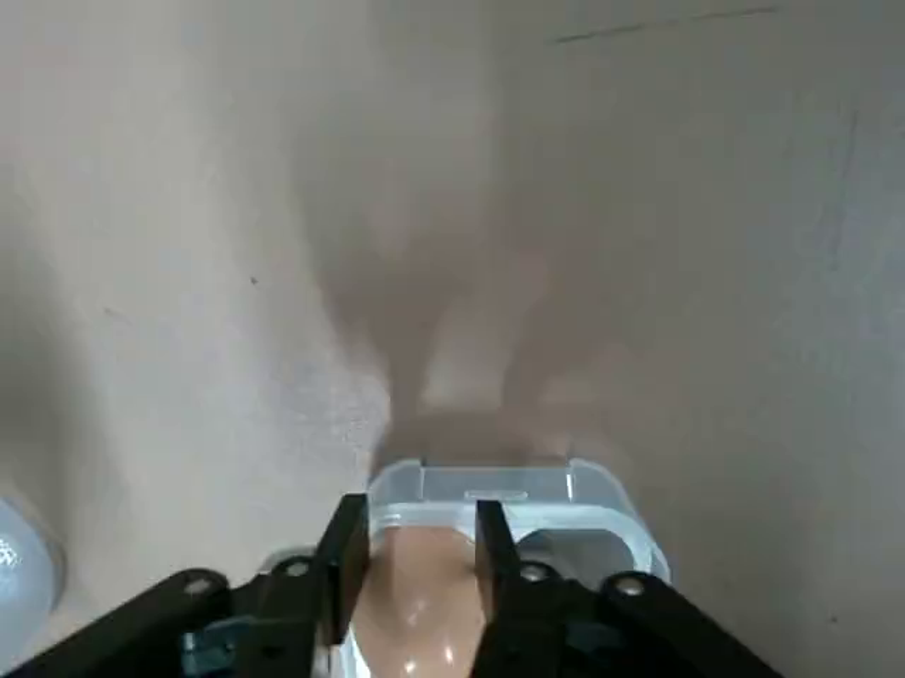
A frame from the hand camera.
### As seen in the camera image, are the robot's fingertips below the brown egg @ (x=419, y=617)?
No.

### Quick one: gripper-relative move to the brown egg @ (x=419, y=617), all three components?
Left by 0.1 cm / down by 1.9 cm / back by 1.5 cm.

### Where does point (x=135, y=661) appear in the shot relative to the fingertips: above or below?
Below.

